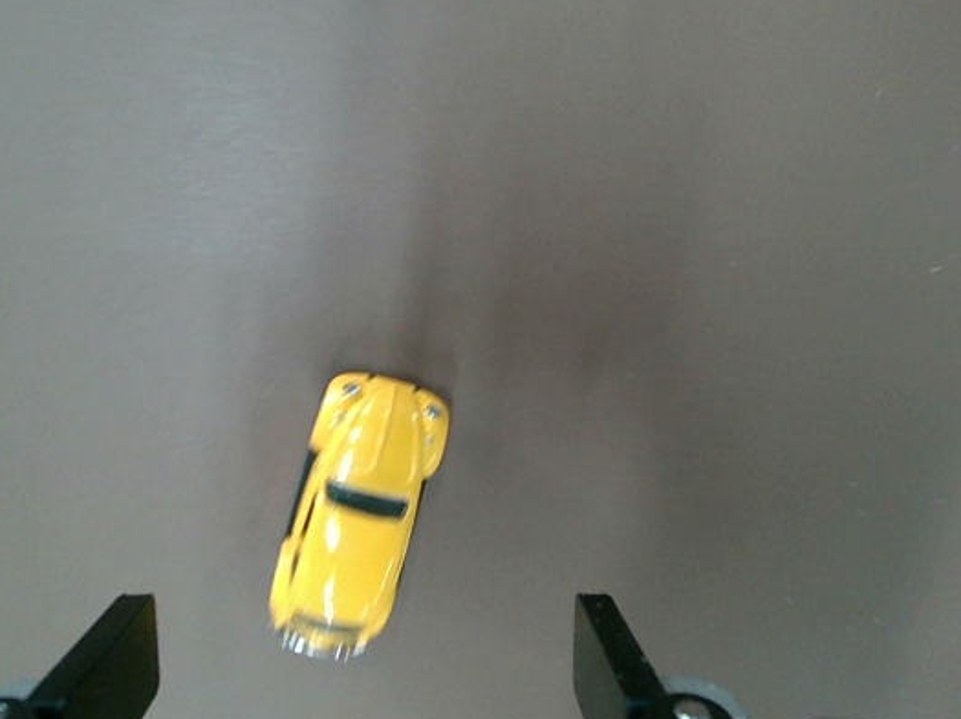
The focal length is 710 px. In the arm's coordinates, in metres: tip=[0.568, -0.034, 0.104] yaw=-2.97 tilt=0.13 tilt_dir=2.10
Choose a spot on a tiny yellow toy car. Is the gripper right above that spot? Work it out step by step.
Tiny yellow toy car: at (379, 429)
Going straight down, the gripper lands at: (370, 472)
Error right in the image ≈ 0.004 m
Error up in the image ≈ 0.015 m
Image right, in the arm's axes = (cos(yaw), sin(yaw)) = (cos(-2.97), sin(-2.97)) = (-0.985, -0.171)
Image up, in the arm's axes = (-sin(yaw), cos(yaw)) = (0.171, -0.985)
Move = error right × image right + error up × image up = 0.004 × (-0.985, -0.171) + 0.015 × (0.171, -0.985) = (-0.001, -0.015) m
New position = tip + move = (0.568, -0.034) + (-0.001, -0.015) = (0.567, -0.049) m
Distance to move = √((-0.001)² + (-0.015)²) = 0.015 m
Lined up (within 0.02 m)? 0.015 < 0.02, so yes
